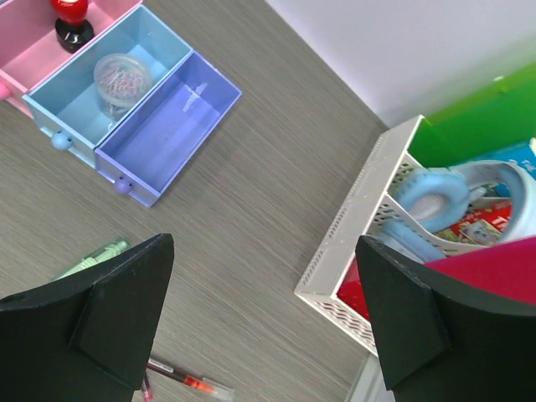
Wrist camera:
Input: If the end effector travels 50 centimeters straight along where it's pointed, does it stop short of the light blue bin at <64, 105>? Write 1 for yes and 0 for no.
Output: 0
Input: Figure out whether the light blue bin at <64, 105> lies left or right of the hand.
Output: left
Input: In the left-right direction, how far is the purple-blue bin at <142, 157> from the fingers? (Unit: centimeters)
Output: left 15.3
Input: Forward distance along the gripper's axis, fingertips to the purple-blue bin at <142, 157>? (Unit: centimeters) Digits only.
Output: 21.4
